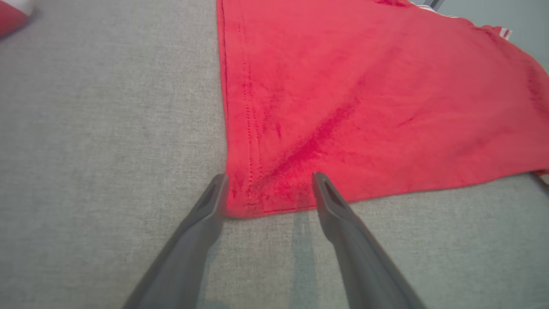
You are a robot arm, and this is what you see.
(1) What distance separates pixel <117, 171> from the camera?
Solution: 108 millimetres
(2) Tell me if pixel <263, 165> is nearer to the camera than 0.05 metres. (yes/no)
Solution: no
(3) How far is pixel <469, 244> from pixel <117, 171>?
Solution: 223 millimetres
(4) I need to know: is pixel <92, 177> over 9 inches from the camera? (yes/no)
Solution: no
